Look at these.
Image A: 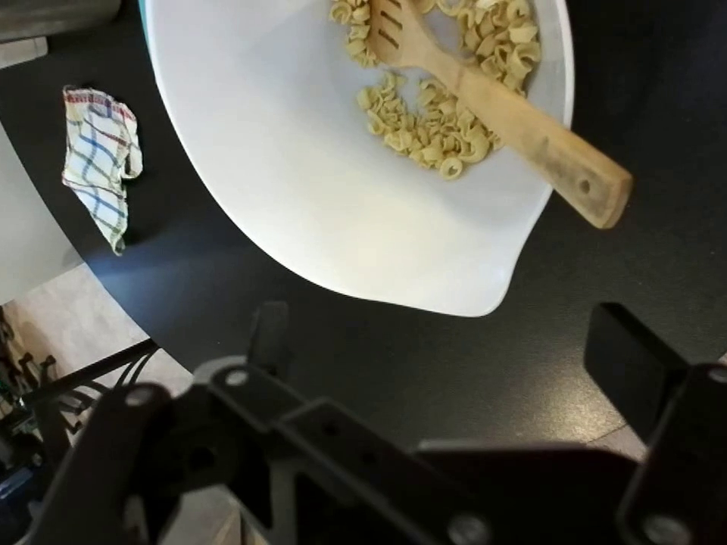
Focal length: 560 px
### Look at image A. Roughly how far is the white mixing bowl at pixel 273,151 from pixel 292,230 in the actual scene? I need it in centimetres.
7.2 cm

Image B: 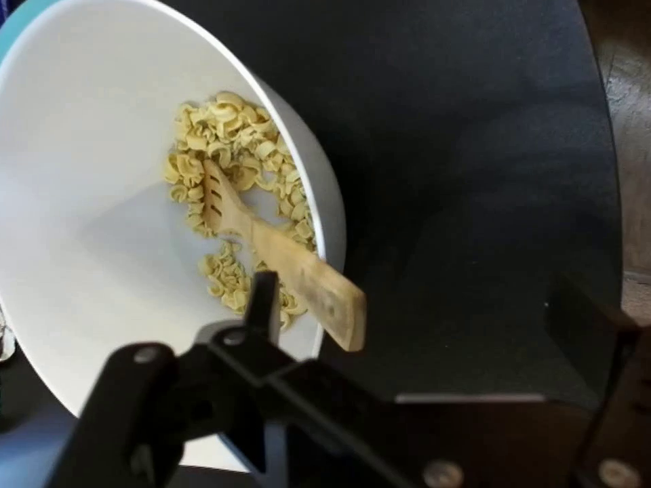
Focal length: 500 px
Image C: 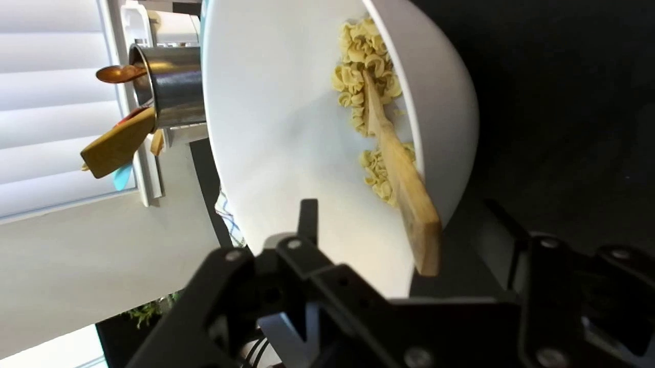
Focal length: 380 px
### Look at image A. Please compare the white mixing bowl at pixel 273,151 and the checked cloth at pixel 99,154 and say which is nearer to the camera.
The white mixing bowl

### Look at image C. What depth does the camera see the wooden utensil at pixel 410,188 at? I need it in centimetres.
16.4 cm

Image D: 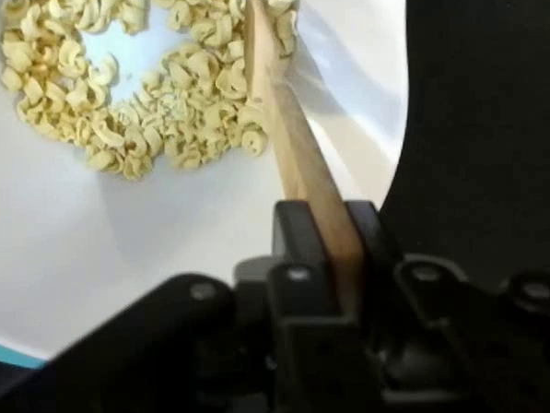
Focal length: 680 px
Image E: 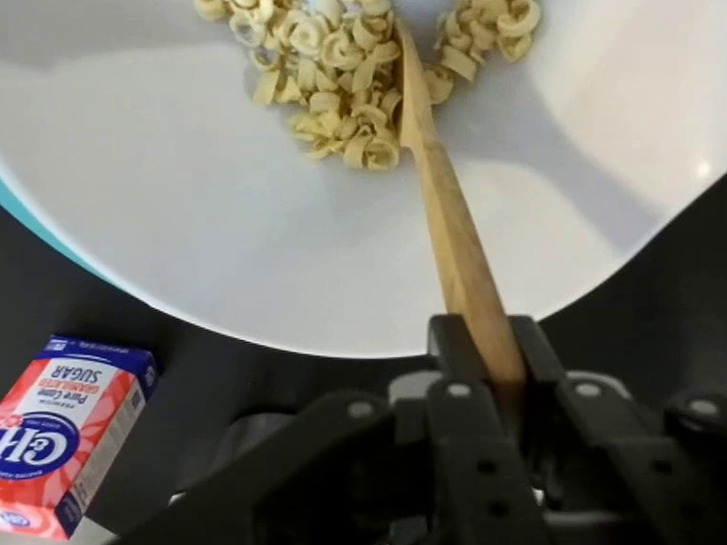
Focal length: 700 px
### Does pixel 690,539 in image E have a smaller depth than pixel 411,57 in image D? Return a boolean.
True

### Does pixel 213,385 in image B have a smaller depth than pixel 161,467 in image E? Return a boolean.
True

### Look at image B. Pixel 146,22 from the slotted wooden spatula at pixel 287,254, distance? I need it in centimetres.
18.7 cm

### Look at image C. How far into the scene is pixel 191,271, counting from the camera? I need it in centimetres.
120.6 cm

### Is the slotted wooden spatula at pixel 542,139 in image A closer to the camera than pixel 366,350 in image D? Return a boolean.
False

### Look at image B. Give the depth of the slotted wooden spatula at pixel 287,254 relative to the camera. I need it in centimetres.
25.6 cm

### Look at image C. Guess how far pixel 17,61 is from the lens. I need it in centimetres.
78.8 cm

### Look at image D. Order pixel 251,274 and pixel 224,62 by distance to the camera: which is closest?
Pixel 251,274

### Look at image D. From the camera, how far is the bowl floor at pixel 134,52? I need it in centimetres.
43.8 cm

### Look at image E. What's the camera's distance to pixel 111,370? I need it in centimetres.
58.9 cm

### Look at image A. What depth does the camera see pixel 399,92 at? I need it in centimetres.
47.3 cm

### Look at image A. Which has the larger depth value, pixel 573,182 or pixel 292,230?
Pixel 292,230

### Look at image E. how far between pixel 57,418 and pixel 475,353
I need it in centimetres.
49.0 cm

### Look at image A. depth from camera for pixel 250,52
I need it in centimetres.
43.0 cm

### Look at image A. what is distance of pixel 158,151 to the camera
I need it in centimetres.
69.5 cm

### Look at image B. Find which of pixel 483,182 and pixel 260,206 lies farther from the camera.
Pixel 260,206

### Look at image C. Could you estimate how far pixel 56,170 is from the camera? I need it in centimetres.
89.1 cm

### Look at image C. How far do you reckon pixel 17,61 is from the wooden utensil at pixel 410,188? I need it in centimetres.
96.6 cm

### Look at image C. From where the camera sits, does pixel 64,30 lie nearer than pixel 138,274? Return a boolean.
True

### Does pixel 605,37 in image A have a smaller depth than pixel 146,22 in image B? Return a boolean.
False

